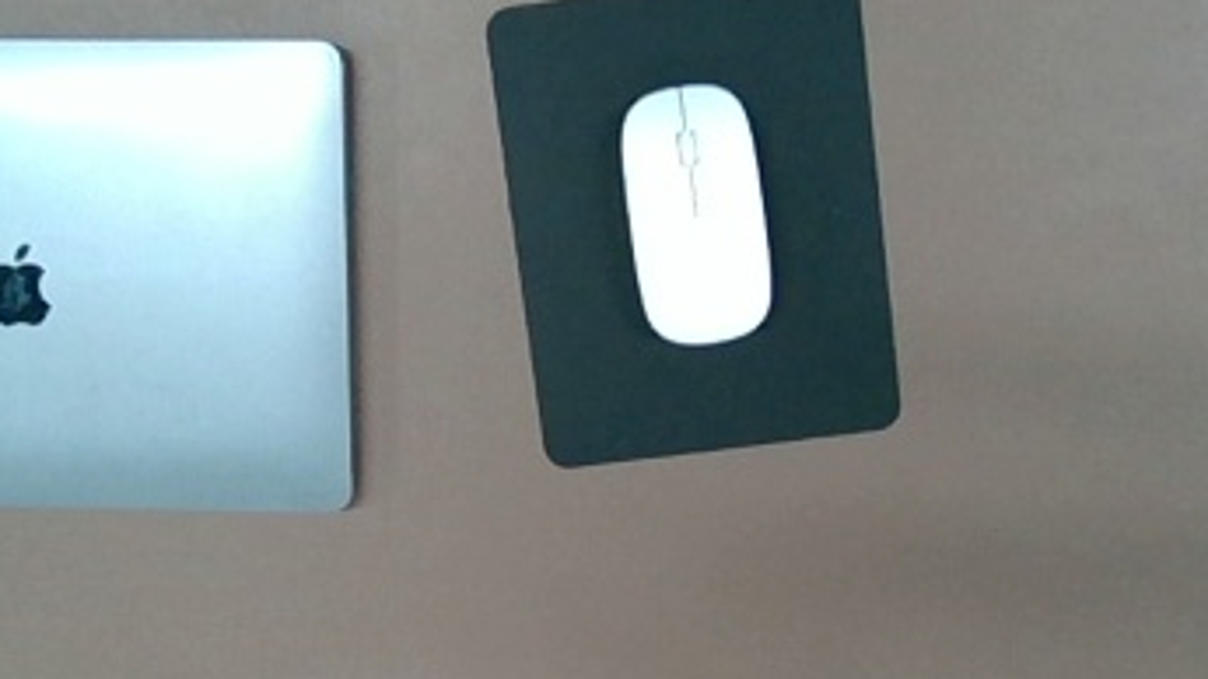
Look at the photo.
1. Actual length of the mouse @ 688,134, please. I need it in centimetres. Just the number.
11.4
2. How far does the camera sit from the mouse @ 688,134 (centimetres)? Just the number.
58.0
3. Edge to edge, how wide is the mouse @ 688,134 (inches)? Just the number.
2.3
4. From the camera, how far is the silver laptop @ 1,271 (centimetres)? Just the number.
61.1
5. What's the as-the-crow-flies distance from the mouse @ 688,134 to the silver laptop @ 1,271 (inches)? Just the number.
12.4
